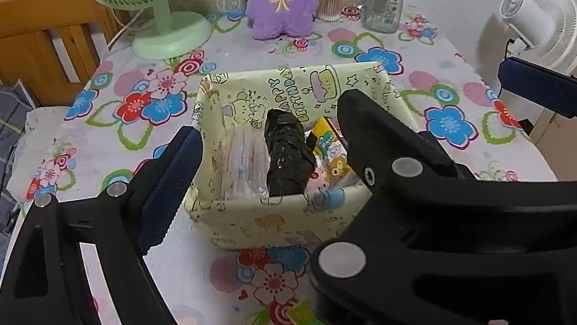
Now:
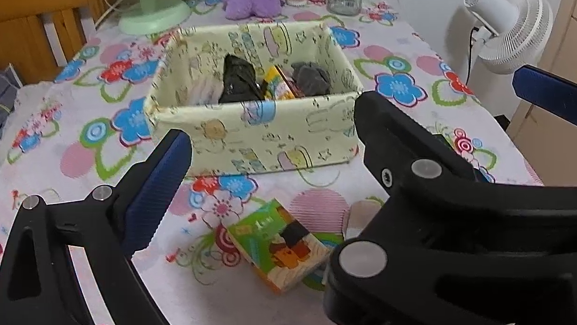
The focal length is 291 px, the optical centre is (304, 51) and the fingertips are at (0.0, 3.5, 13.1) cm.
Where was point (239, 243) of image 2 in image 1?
[299, 324]
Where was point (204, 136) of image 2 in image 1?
[257, 226]
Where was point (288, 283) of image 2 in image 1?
out of view
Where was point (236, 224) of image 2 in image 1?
[293, 304]
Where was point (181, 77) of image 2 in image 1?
[215, 132]
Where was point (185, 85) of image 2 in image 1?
[218, 139]
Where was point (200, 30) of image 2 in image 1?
[233, 75]
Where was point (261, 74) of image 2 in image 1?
[306, 123]
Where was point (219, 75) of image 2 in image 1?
[258, 125]
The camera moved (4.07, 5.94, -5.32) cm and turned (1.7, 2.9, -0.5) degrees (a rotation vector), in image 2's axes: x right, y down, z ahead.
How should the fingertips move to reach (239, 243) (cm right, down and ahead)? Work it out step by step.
Match in image 1: (299, 324)
Lens distortion: too large to triangulate
Estimated depth ≈ 19.0 cm
Right of the camera ≈ -5.1 cm
Down from the camera ≈ 15.2 cm
From the fingertips = (right, down, depth) − fingertips = (-5.1, 15.2, 19.0) − (0.0, 3.5, 13.1) = (-5.1, 11.7, 5.9) cm
Would closing now pinch that exact spot? no
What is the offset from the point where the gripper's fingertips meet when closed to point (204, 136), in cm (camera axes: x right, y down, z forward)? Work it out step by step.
Match in image 1: (257, 226)
Lens distortion: too large to triangulate
Estimated depth ≈ 23.1 cm
Right of the camera ≈ -8.5 cm
Down from the camera ≈ 7.3 cm
From the fingertips = (right, down, depth) − fingertips = (-8.5, 7.3, 23.1) − (0.0, 3.5, 13.1) = (-8.5, 3.8, 10.0) cm
Would closing now pinch that exact spot? no
